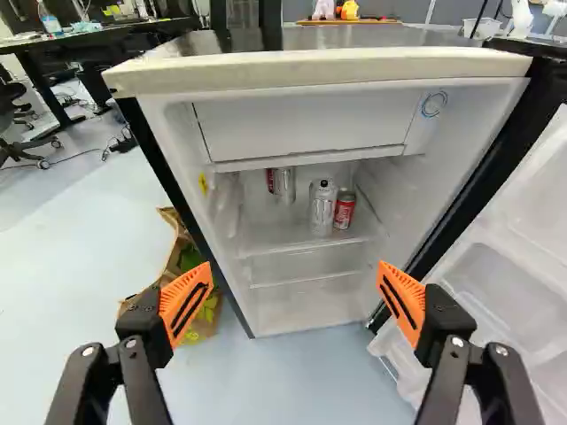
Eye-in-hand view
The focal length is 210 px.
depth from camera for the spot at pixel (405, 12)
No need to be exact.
219 cm.

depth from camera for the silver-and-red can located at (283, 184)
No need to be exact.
59 cm.

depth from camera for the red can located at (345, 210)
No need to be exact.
52 cm.

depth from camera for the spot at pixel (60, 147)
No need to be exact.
184 cm.

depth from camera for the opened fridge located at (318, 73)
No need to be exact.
20 cm.

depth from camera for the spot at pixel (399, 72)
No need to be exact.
21 cm.

